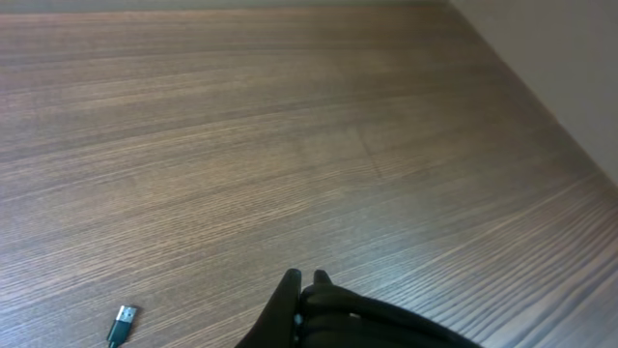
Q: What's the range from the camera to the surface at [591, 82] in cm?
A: About 59.5 centimetres from the camera.
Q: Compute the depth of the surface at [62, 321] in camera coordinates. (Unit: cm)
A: That's 27.1 centimetres.
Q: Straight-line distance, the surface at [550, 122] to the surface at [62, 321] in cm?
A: ~84.6 centimetres
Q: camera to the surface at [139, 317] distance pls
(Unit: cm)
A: Maybe 28.8 centimetres.
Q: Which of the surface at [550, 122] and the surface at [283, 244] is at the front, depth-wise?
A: The nearer one is the surface at [283, 244].
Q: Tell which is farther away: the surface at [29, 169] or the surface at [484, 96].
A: It would be the surface at [484, 96].
